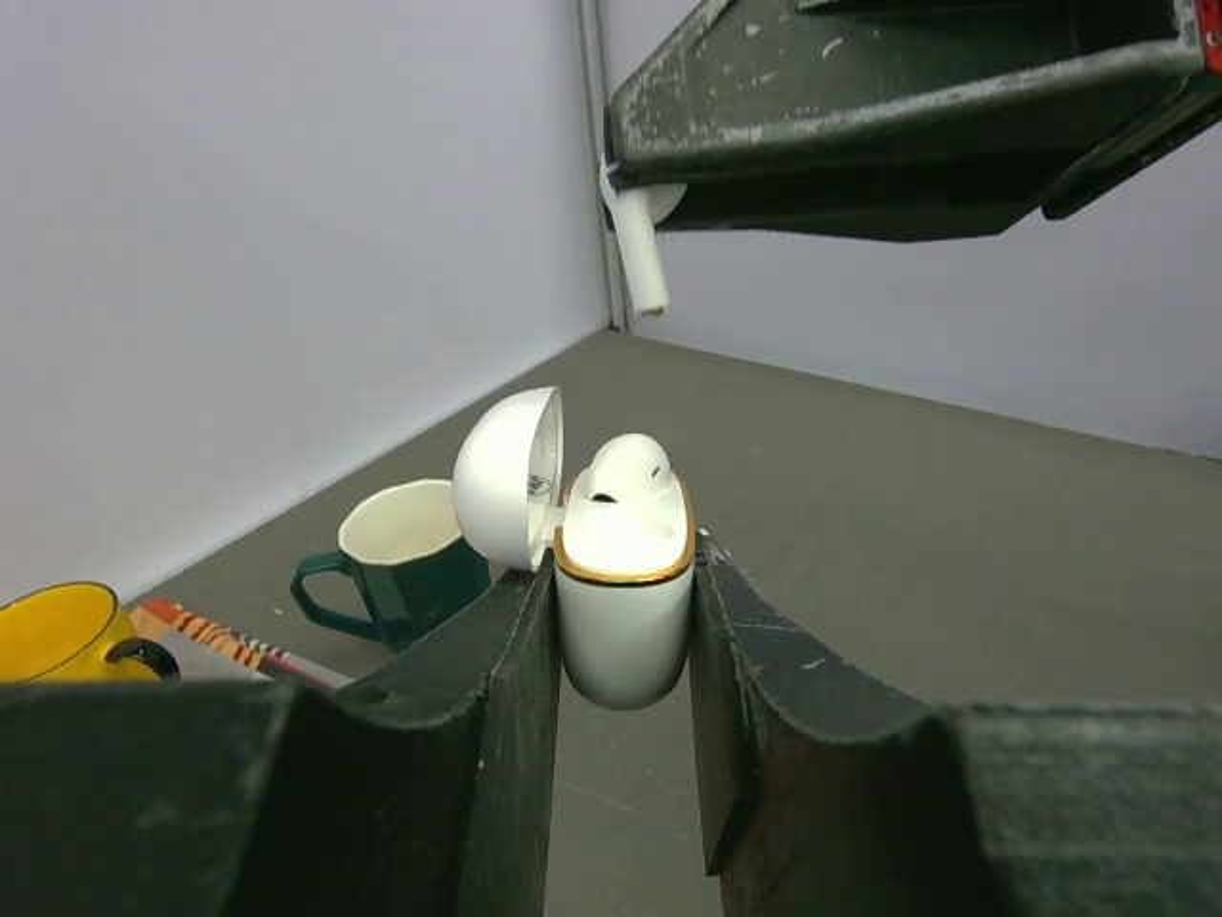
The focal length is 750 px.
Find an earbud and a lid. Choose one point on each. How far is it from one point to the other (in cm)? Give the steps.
Earbud: pixel (631, 469), depth ≈ 12.7 cm
Lid: pixel (510, 459), depth ≈ 11.2 cm
Offset in the image plane ≈ 1.8 cm
Depth offset = 12.7 - 11.2 = 1.5 cm
Total distance = √(offset in the image plane² + depth offset²) = √(1.8² + 1.5²) = 2.3 cm
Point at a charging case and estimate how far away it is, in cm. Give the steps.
Position in the image: (621, 533)
Edge pixels: (498, 403), (685, 659)
Size in the image = √((685 - 498)² + (659 - 403)²) = 317 px
Actual size ≈ 5.2 cm
Depth = focal length × actual size / size in the image = 750 × 5.2 / 317 = 12.3 cm
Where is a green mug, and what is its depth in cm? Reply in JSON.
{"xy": [401, 591], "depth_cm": 43.1}
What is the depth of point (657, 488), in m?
0.125
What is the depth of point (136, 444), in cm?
59.5
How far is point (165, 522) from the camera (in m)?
0.627
